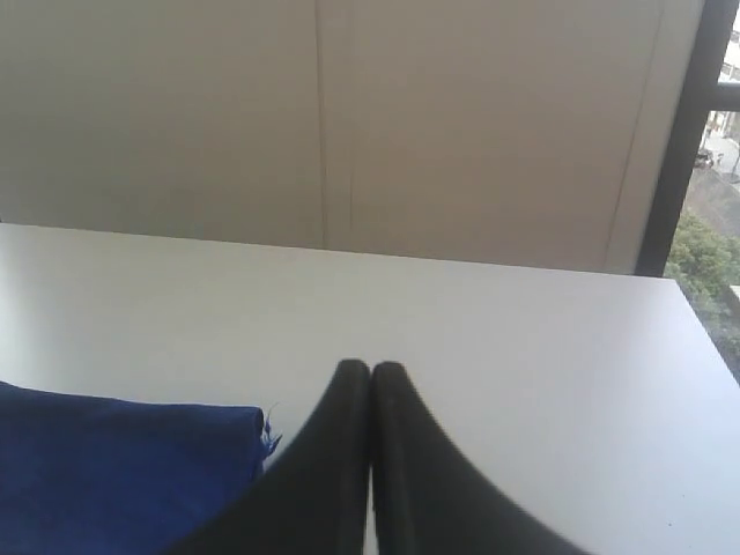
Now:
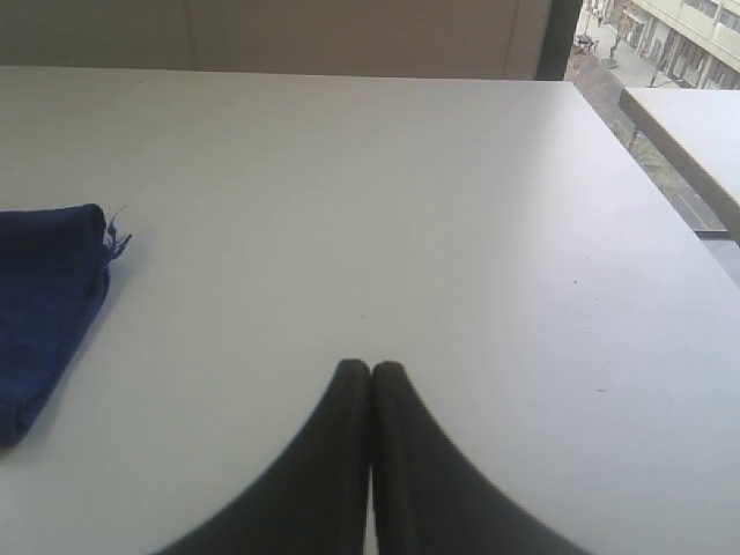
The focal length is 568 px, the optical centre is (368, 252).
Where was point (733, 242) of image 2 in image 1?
out of view
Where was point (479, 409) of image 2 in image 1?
out of view
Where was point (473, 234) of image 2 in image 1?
[572, 453]
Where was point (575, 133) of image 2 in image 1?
[673, 340]
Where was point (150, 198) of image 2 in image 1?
[292, 388]
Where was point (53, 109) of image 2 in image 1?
[216, 288]
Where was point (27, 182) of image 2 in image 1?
[197, 365]
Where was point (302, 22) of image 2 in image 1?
[418, 202]
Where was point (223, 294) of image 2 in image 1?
hidden
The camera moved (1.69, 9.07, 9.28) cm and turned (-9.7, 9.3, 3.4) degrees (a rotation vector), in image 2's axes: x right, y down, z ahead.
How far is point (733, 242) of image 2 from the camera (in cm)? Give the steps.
Same point in image 1: out of view, so can't triangulate
Depth: about 50.0 cm
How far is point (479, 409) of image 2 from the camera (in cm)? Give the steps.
Same point in image 1: out of view, so can't triangulate
Depth: about 30.7 cm
